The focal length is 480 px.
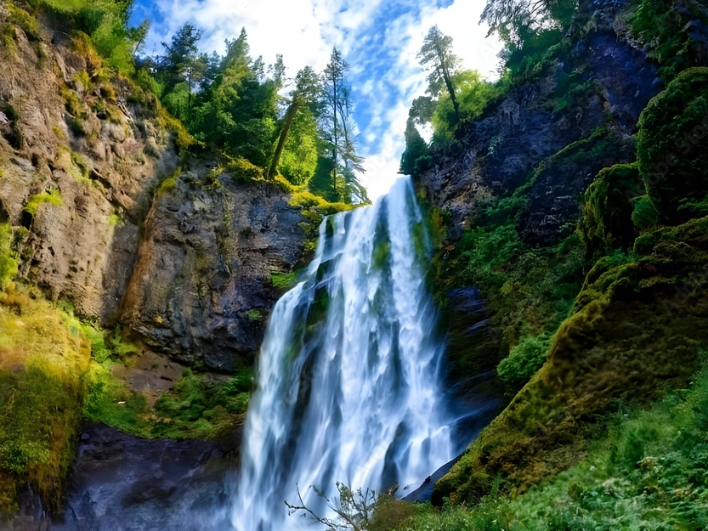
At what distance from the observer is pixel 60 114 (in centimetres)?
1501

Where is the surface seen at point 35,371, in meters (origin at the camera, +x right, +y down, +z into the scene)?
(-7.41, 2.47, 10.89)

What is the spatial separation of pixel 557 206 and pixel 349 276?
6702mm

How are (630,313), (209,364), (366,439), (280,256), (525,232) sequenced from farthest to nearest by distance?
(280,256) → (209,364) → (525,232) → (366,439) → (630,313)

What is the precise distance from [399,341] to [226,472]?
5723mm

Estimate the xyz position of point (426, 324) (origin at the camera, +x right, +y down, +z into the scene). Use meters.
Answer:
(1.91, 1.58, 12.94)

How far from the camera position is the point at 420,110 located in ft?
92.1

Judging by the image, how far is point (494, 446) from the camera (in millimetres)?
6257

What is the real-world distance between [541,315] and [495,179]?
7.11m

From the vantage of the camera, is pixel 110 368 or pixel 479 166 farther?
pixel 479 166

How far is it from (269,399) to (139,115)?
12.5 m

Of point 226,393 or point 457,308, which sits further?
point 226,393

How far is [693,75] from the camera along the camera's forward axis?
784 centimetres

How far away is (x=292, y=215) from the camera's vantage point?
20.6 meters

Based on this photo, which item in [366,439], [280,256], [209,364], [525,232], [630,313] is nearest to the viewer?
[630,313]

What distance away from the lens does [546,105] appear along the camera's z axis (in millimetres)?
16884

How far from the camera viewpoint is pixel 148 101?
19443mm

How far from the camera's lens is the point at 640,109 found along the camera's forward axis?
1299 centimetres

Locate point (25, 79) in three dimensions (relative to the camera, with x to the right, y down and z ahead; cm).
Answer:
(-974, -551, 1386)

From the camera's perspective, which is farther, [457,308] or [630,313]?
[457,308]

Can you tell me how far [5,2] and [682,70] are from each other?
17.9m

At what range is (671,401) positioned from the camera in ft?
16.2

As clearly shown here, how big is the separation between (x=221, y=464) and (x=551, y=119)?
14.8 metres
